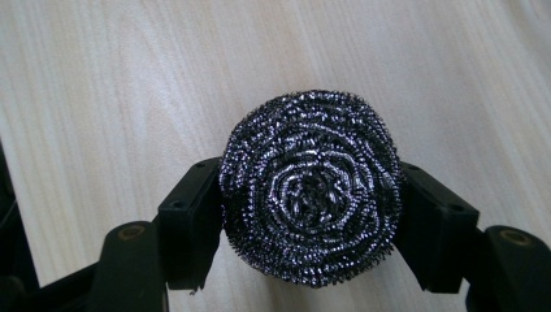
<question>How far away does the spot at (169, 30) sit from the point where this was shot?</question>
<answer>Approximately 12.2 cm.</answer>
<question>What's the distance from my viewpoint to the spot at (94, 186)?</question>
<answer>Approximately 12.1 cm.</answer>
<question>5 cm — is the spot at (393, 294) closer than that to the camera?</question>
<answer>No.</answer>
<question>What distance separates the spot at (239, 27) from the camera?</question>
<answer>Approximately 12.0 cm.</answer>
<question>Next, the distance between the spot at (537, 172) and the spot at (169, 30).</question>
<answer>Approximately 16.1 cm.</answer>
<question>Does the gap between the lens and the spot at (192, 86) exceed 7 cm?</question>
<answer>Yes.</answer>
